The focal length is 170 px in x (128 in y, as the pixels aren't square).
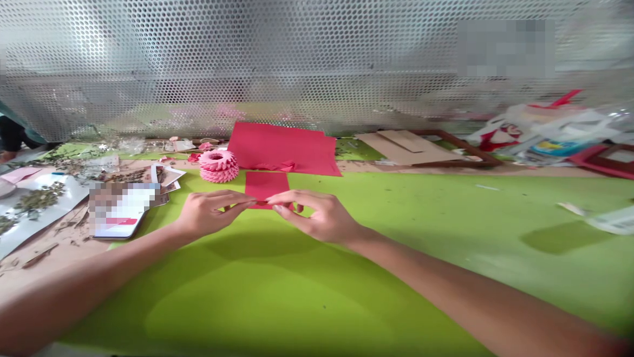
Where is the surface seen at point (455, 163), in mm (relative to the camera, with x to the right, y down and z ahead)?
(355, -61, 701)

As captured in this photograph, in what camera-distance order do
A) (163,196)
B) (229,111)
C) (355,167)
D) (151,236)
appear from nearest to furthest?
(151,236)
(163,196)
(355,167)
(229,111)

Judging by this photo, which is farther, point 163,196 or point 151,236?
point 163,196

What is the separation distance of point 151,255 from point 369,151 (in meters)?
0.678

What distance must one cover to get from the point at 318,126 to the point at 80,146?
86.8cm

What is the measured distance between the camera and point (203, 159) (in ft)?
1.125

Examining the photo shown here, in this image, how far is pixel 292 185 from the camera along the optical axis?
1.457 ft

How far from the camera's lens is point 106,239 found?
186 mm

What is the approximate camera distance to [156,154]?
1.335 ft

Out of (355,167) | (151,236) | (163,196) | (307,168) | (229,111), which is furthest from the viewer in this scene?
(229,111)

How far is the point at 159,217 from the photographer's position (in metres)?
0.255

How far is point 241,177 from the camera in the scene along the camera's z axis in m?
0.415

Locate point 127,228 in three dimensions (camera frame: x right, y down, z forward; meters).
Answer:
(-0.320, 0.125, 0.208)

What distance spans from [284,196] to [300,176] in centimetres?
22.4

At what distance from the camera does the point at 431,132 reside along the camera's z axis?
0.834 m

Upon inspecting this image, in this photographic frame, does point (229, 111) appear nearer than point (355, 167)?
No

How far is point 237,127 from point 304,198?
42.7 centimetres

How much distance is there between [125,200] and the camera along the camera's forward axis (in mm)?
247

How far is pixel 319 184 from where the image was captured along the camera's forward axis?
1.548ft

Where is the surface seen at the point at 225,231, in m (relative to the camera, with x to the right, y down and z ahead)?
(-0.155, 0.133, 0.286)

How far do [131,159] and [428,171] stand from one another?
2.849 feet

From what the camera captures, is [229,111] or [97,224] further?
[229,111]

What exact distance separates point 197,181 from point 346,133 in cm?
58.4
